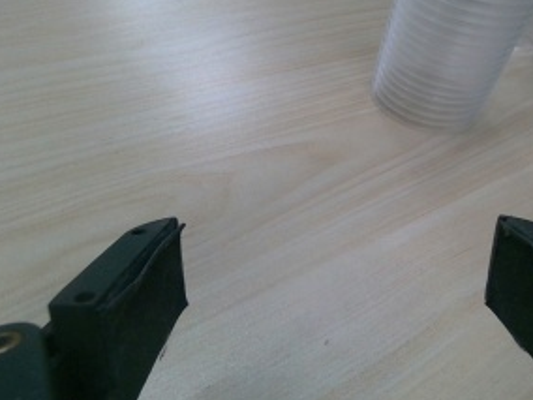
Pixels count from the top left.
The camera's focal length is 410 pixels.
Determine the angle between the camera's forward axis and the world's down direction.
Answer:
40 deg
